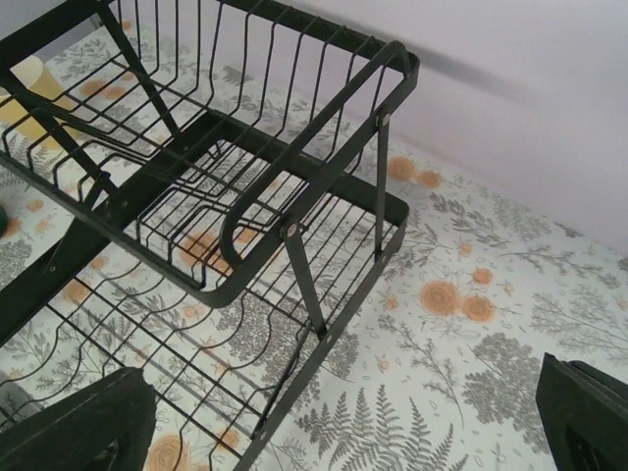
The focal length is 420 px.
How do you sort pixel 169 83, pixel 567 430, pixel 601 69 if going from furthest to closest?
pixel 169 83 → pixel 601 69 → pixel 567 430

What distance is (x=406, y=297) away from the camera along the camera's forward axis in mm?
446

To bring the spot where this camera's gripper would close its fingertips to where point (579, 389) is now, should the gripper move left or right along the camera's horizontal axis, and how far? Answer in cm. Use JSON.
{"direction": "right", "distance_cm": 4.3}

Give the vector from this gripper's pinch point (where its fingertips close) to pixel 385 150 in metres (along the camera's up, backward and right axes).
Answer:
(0.093, -0.190, 0.039)

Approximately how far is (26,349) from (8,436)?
48.1 centimetres

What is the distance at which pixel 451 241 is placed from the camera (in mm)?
474

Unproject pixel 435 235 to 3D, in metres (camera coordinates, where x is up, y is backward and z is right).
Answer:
(-0.001, -0.481, 0.141)

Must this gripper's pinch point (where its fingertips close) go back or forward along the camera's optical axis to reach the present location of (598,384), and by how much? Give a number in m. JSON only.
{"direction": "back", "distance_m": 0.020}

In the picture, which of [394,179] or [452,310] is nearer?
[452,310]

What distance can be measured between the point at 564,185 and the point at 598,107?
10.5cm

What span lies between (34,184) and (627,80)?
420 millimetres

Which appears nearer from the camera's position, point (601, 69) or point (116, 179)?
point (601, 69)

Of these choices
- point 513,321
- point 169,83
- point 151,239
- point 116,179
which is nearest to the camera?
point 513,321

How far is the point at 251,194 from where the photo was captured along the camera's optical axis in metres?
0.197

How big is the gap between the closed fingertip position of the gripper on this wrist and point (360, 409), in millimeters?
328

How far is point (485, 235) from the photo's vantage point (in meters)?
0.474

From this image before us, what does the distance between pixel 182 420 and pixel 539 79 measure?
17.89 inches

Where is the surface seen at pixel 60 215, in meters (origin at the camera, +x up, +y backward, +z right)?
(0.025, -0.555, -0.320)

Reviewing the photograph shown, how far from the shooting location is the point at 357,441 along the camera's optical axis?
38.1cm

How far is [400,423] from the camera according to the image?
1.259 ft

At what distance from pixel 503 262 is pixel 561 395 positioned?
0.401m

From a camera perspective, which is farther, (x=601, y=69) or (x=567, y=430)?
(x=601, y=69)

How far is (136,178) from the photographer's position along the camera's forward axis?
0.488 m

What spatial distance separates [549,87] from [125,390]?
39.9 cm

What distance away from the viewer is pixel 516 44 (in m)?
0.348

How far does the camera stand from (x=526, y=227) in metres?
0.473

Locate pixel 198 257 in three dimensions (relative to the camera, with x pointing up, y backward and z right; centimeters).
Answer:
(-2.5, -48.7, -12.9)
